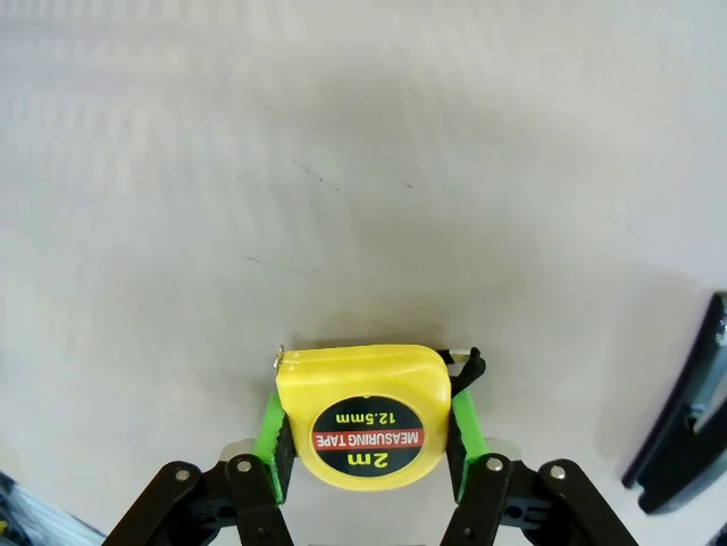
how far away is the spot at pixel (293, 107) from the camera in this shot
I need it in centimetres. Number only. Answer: 12.6
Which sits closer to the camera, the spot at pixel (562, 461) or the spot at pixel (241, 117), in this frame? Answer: spot at pixel (562, 461)
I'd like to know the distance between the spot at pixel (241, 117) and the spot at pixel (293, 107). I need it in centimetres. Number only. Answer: 1.8
